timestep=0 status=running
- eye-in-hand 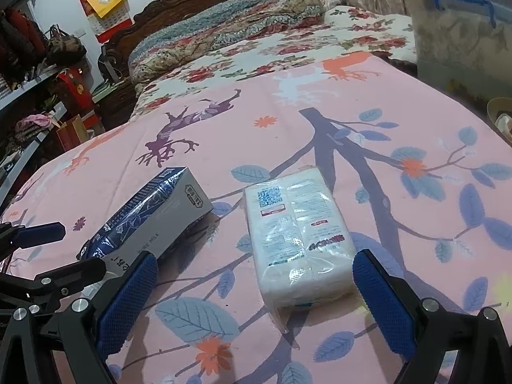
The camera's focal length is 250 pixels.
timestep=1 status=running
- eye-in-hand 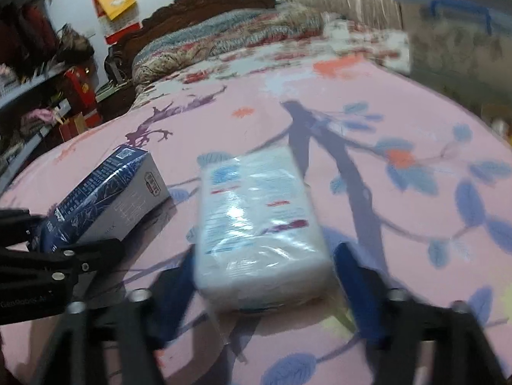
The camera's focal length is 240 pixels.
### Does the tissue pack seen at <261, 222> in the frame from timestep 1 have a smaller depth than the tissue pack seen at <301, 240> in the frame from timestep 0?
Yes.

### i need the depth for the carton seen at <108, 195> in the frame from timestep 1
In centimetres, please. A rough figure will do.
About 13 centimetres.

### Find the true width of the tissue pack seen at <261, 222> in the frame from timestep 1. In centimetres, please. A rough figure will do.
About 6 centimetres.

